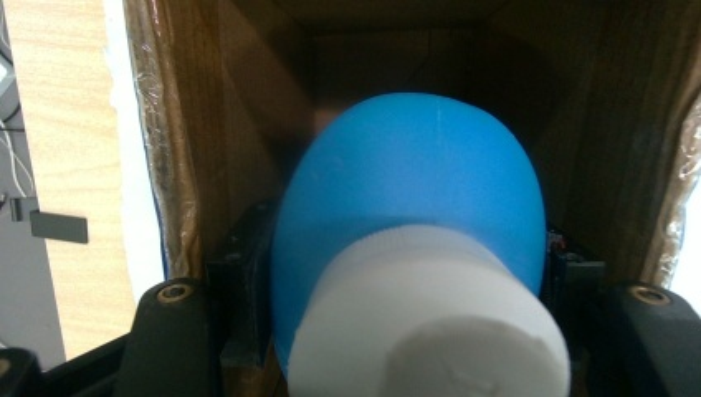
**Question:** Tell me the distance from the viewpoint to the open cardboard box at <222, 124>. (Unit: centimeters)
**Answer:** Around 7.6 cm

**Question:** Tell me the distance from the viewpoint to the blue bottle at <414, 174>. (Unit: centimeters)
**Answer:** Around 6.9 cm

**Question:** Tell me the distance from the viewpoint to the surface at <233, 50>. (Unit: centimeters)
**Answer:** Around 8.0 cm

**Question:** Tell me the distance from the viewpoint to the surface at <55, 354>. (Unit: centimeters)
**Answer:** Around 31.7 cm

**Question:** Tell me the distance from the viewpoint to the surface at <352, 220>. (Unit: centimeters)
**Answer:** Around 6.9 cm

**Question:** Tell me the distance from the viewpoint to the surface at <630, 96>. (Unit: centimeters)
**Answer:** Around 7.5 cm

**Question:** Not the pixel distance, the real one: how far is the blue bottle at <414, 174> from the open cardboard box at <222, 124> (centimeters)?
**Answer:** Around 4.1 cm

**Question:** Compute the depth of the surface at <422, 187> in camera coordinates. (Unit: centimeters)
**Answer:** Around 6.9 cm

